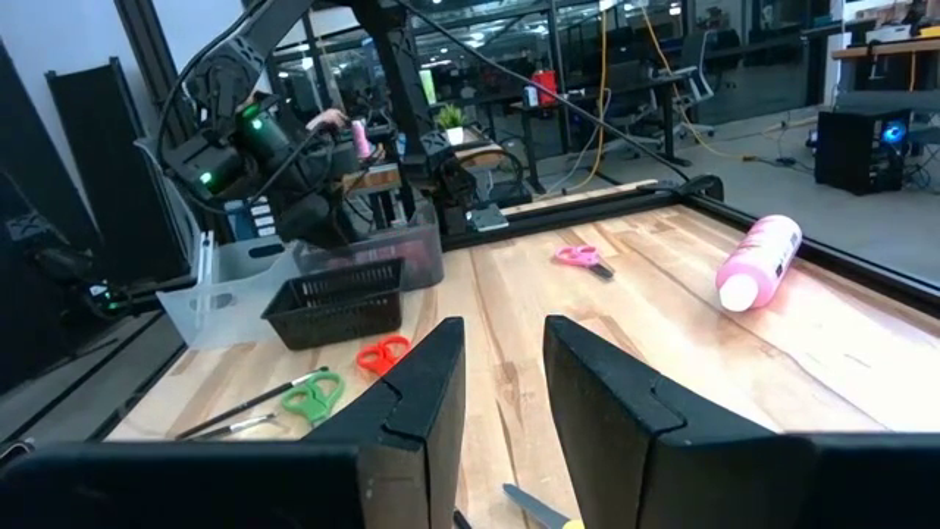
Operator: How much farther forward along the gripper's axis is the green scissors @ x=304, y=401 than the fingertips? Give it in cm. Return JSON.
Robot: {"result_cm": 26.0}
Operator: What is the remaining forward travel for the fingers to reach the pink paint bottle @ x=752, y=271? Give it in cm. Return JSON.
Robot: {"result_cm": 29.7}
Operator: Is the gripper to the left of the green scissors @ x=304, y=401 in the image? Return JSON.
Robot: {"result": false}
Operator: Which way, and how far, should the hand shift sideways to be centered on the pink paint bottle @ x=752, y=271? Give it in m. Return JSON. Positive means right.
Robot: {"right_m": 0.244}
